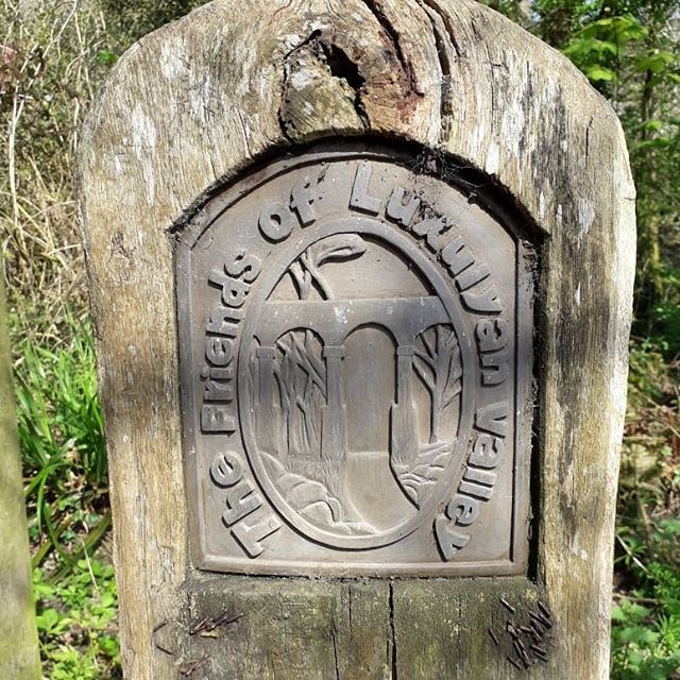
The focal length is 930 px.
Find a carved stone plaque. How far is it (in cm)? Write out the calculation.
Pixel: (356, 373)
Edge pixels: (327, 153), (381, 574)
Span in the image = √((381 − 327)² + (574 − 153)²) = 424 px
Physical span ≈ 19.0 cm
Depth = focal length × physical span ÷ span in the image = 930 × 19.0 ÷ 424 = 41.7 cm
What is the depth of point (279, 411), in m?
0.42
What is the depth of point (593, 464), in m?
0.41
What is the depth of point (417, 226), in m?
0.41
